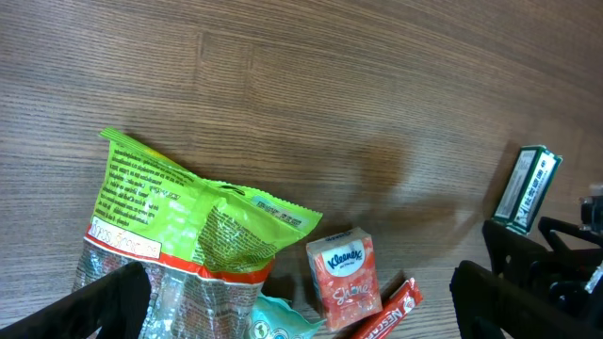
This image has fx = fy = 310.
* **side shift to align with the green packet located at <189, 222>:** Left by 7 cm
* **finger alignment to the teal packet located at <277, 323>:** Left by 2 cm / down by 13 cm
